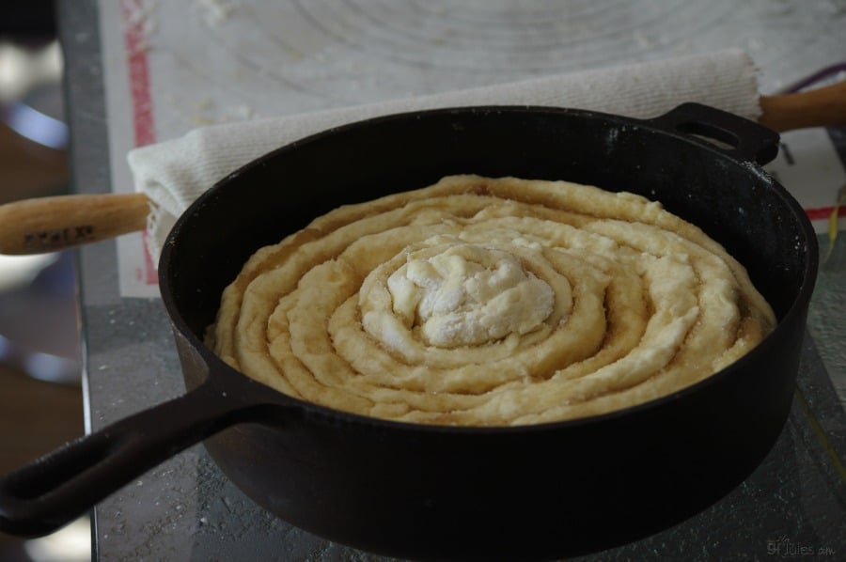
So how far away from us is the pale yellow dough at (489,307) in this picture?
[1] 1343 millimetres
[2] 707 millimetres
2
How long does the pale yellow dough at (489,307) measure from end to end?
[1] 98 millimetres
[2] 235 millimetres
[3] 64 millimetres
[4] 152 millimetres
2
Give an estimate of the overall length of the round pan rim.
[1] 1133 millimetres
[2] 250 millimetres
[3] 532 millimetres
2
